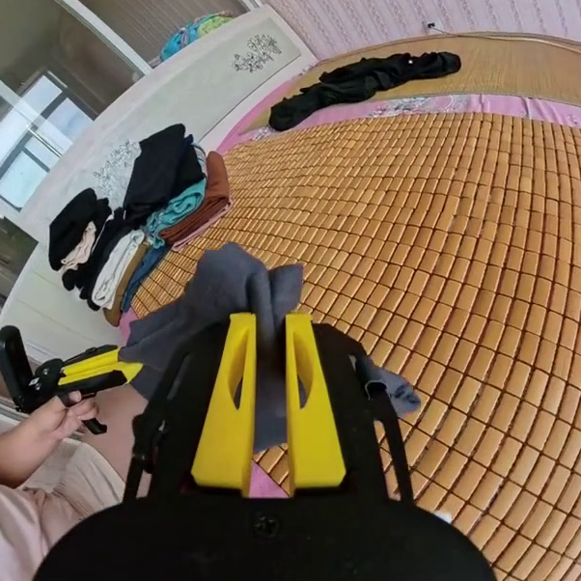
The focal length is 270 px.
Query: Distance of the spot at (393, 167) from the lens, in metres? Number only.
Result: 0.521
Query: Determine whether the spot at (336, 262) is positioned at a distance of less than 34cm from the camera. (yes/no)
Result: no
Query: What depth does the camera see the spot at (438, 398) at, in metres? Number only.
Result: 0.268
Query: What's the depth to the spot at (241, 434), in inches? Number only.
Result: 2.5
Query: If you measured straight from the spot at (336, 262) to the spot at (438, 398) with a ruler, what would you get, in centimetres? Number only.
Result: 27.1
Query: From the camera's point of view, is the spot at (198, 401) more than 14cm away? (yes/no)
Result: no
